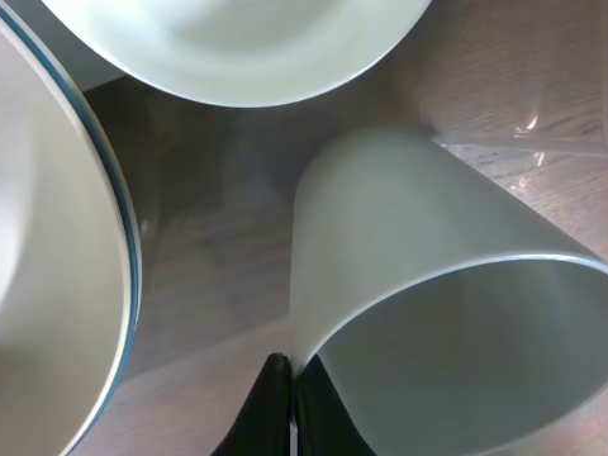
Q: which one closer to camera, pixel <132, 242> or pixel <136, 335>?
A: Of pixel <132, 242> and pixel <136, 335>, the lower depth value goes to pixel <132, 242>.
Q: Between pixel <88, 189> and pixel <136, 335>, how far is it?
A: Pixel <136, 335> and pixel <88, 189> sit about 10.8 cm from each other.
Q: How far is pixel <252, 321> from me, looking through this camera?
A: From the viewpoint of this photo, pixel <252, 321> is 21.8 cm away.
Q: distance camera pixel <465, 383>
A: Pixel <465, 383> is at a depth of 13.5 cm.
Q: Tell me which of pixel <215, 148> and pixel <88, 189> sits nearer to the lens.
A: Of pixel <215, 148> and pixel <88, 189>, the camera is closer to pixel <88, 189>.
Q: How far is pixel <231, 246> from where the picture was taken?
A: Pixel <231, 246> has a depth from the camera of 20.2 cm.
